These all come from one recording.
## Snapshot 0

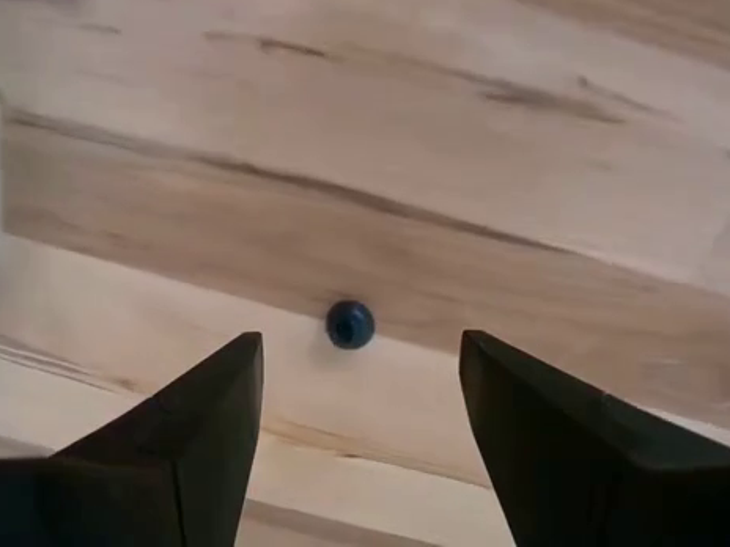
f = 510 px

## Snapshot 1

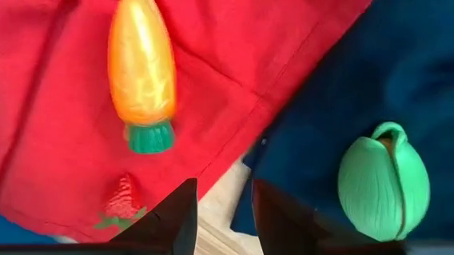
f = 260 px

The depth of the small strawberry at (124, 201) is 205 millimetres.
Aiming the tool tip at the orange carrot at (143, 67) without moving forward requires 43 millimetres to the left and 45 millimetres up.
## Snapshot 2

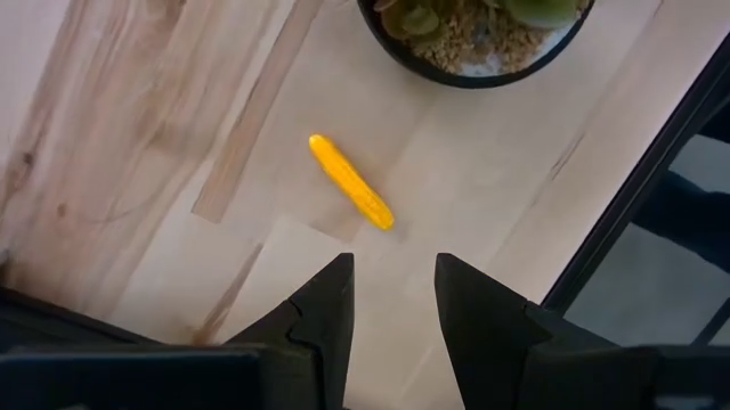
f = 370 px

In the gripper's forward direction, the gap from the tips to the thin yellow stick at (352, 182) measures 97 millimetres.
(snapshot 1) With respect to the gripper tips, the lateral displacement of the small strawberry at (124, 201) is 73 millimetres to the left.
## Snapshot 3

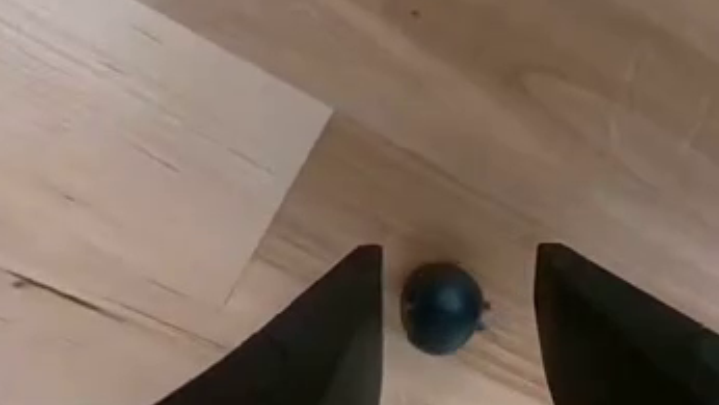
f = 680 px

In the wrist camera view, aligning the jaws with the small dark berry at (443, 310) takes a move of 4 millimetres to the left and 10 millimetres down.
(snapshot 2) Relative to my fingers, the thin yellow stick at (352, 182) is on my left.
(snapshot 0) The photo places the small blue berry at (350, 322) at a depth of 156 millimetres.
